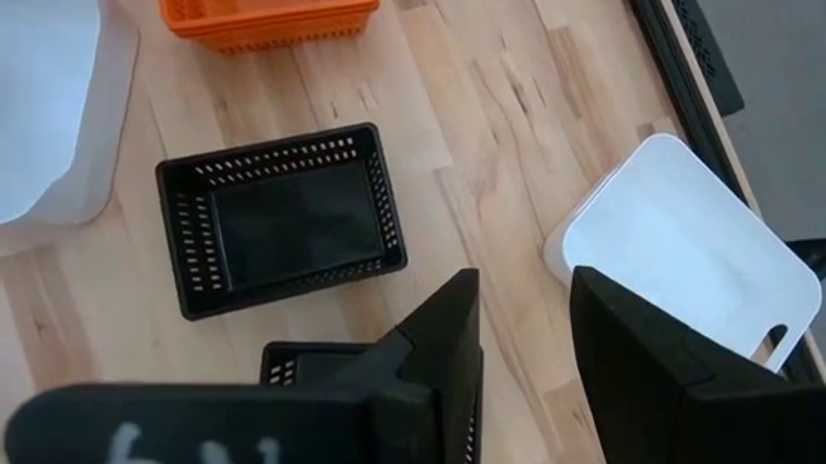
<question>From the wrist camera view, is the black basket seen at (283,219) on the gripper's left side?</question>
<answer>Yes</answer>
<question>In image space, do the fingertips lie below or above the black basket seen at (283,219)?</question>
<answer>Below</answer>
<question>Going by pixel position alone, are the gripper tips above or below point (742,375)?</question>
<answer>Above</answer>
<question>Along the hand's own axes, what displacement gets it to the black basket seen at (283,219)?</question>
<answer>Left 0.169 metres, down 0.089 metres, forward 0.261 metres</answer>
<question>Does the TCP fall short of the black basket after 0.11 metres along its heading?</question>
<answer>Yes</answer>
